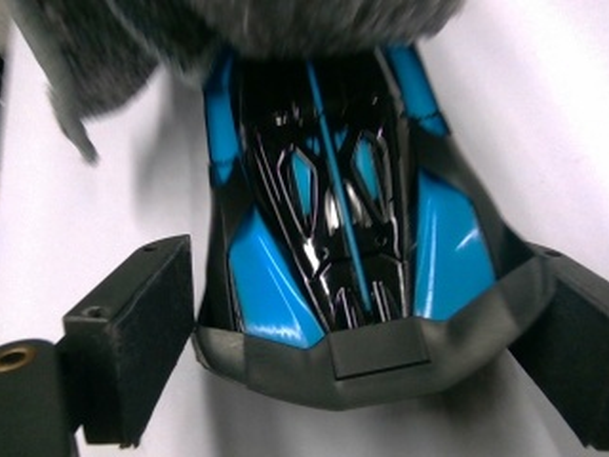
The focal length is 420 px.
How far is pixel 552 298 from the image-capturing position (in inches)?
2.77

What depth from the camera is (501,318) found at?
6.8 centimetres

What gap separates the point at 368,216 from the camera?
0.081m

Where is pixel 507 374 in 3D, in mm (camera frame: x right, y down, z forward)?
(49, 36, 101)

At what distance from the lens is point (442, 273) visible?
74 millimetres

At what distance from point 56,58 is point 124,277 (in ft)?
0.183

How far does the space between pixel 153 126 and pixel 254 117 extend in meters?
0.072

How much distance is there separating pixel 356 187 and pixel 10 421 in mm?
64

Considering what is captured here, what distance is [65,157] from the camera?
0.478 ft

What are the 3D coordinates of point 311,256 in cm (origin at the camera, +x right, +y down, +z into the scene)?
(0.1, 0.5, 7.9)

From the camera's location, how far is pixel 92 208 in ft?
0.443

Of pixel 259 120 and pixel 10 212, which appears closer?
pixel 259 120

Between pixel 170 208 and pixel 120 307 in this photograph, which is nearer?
pixel 120 307

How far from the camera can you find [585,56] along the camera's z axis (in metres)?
0.138

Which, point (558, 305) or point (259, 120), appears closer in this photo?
point (558, 305)

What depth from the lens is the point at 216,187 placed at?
86 millimetres

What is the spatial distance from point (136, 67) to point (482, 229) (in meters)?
0.092
